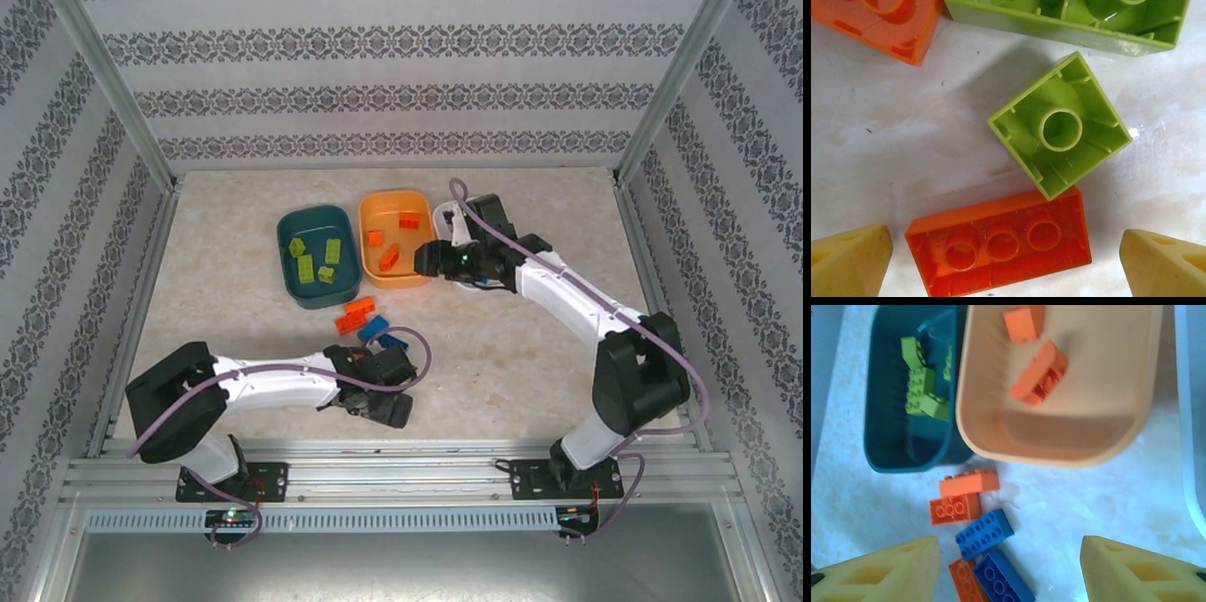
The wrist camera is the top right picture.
L/R offset from the gripper to the square lime brick at [1061, 133]: right: 18 millimeters
remaining stroke from fingertips to the square lime brick at [1061, 133]: 8 millimeters
the long orange brick at [999, 244] lateral offset relative to the gripper: left: 3 millimeters
Hand cam up/down from the gripper's centerline for the square lime brick at [1061, 133]: up
